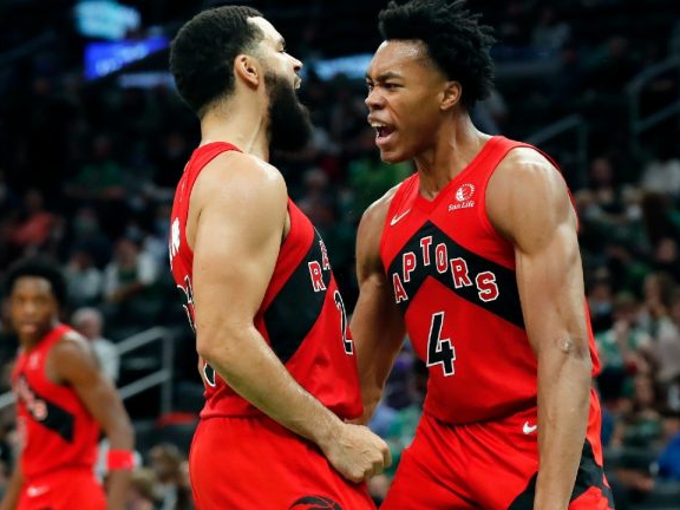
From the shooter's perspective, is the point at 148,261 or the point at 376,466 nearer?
the point at 376,466

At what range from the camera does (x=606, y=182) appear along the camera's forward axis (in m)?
13.9

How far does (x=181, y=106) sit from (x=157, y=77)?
2258 millimetres

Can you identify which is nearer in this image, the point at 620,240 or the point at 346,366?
the point at 346,366

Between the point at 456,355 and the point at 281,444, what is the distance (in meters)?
0.69

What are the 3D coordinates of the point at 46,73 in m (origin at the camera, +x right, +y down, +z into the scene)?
(-4.17, -2.57, 20.60)

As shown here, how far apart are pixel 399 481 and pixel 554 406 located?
2.50 ft

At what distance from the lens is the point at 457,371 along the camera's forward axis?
4.48 m

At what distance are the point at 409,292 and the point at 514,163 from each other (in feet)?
1.83

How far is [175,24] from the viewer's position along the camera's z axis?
2035 centimetres

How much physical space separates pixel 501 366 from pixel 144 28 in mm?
16769

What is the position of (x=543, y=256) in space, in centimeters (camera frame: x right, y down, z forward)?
(59, 1, 419)

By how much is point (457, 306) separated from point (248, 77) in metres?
0.95

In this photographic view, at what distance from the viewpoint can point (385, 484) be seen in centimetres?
979

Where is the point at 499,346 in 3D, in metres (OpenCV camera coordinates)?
(0.49, 0.28, 4.43)

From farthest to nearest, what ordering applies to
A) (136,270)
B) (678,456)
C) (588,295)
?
(136,270), (588,295), (678,456)

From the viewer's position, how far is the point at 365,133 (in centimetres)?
1540

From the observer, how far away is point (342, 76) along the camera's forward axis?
16.8 m

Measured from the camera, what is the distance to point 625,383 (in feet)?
36.4

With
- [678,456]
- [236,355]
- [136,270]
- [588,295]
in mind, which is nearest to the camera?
[236,355]

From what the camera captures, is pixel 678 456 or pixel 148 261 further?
pixel 148 261

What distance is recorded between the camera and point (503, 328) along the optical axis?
174 inches

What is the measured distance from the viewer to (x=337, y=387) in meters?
4.21
